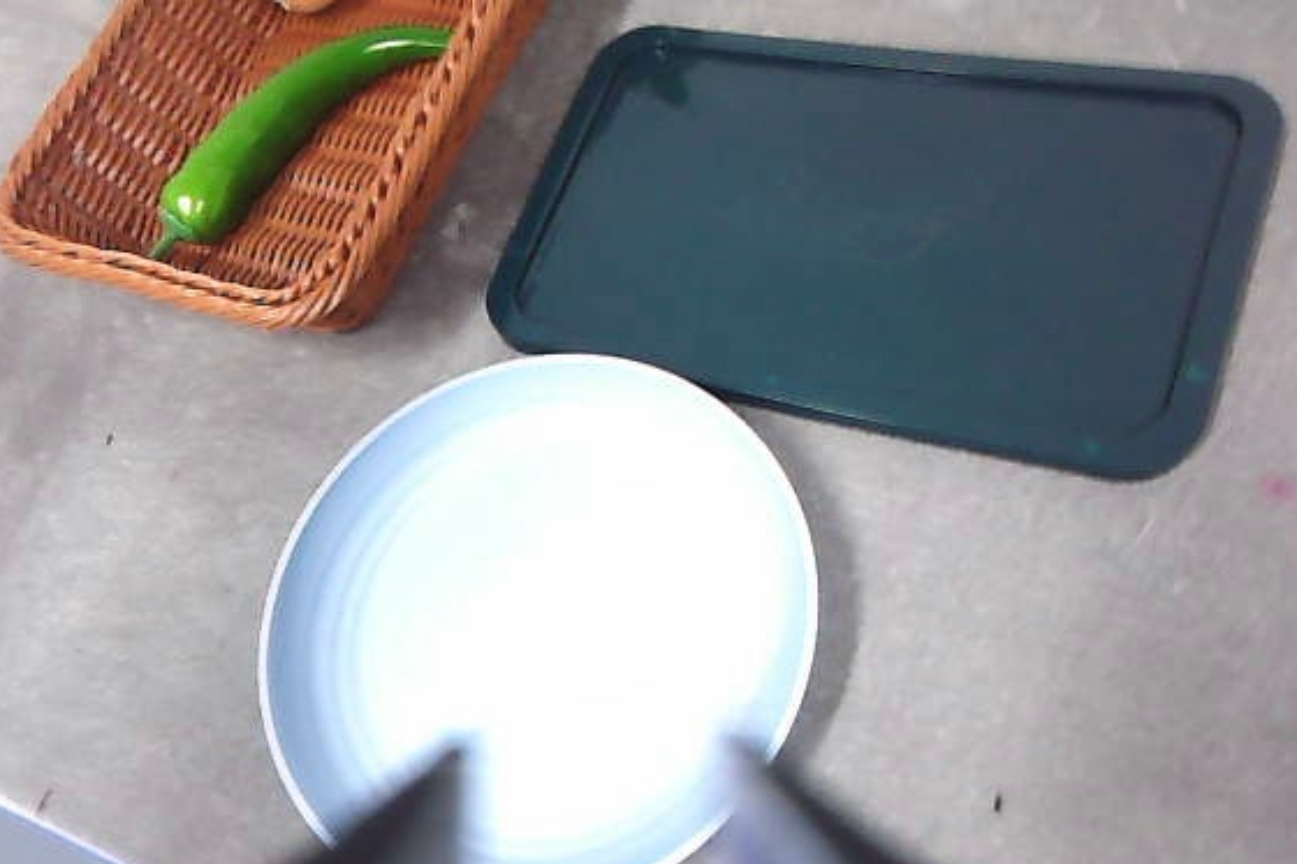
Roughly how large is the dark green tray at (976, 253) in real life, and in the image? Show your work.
Physical size: about 26.6 cm
Edge pixels: (553, 152), (1241, 291)
Size in pixels = sqrt((1241 - 553)^2 + (291 - 152)^2) = 702 px
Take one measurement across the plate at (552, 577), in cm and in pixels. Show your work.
Physical size: about 19.1 cm
Edge pixels: (310, 503), (770, 753)
Size in pixels = sqrt((770 - 310)^2 + (753 - 503)^2) = 524 px
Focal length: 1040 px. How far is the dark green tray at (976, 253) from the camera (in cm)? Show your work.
Distance from the camera = focal length * physical size / size in pixels = 1040 * 26.6 / 702 = 39.4 cm
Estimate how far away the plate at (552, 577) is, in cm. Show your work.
Distance from the camera = focal length * physical size / size in pixels = 1040 * 19.1 / 524 = 37.9 cm
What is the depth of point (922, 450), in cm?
36.1
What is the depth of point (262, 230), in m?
0.474
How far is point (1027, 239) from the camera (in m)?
0.373
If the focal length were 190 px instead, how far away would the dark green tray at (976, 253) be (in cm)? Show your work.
Distance from the camera = focal length * physical size / size in pixels = 190 * 26.6 / 702 = 7.2 cm
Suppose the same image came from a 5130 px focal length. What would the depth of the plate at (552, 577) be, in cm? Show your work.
Distance from the camera = focal length * physical size / size in pixels = 5130 * 19.1 / 524 = 187.0 cm
